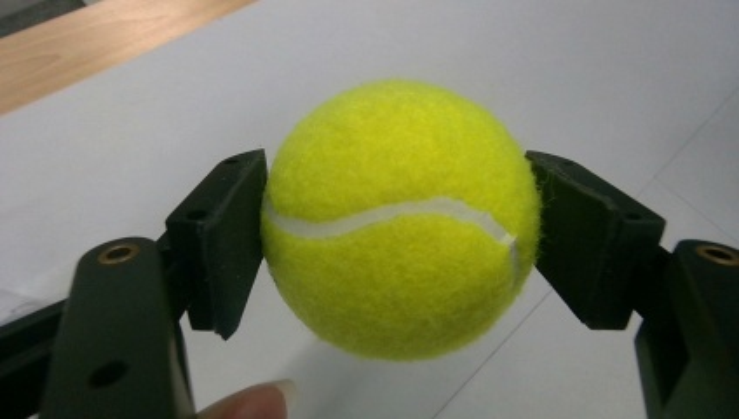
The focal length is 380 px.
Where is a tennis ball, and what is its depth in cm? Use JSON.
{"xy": [401, 205], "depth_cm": 8.0}
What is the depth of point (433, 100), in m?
0.089
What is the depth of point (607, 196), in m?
0.082
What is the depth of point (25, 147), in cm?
22.1
